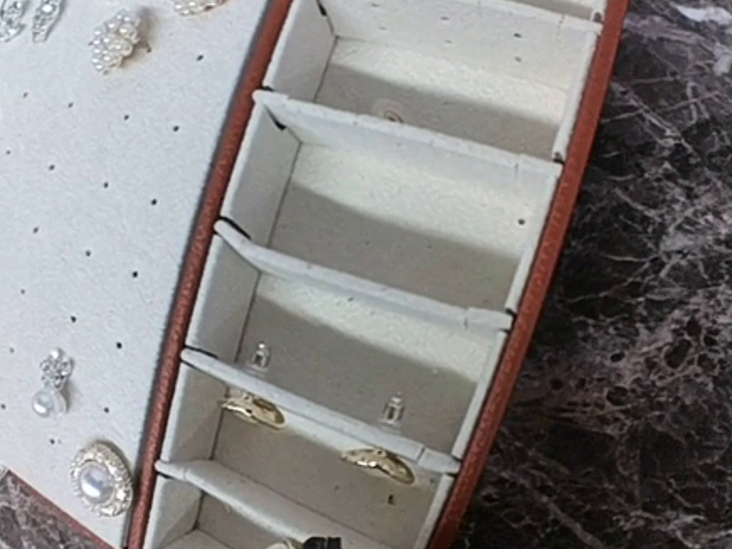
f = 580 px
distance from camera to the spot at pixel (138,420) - 4.1 inches
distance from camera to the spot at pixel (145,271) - 4.1 inches
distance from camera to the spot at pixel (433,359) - 4.1 inches
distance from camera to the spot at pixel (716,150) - 3.7 inches
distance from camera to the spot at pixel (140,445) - 4.1 inches
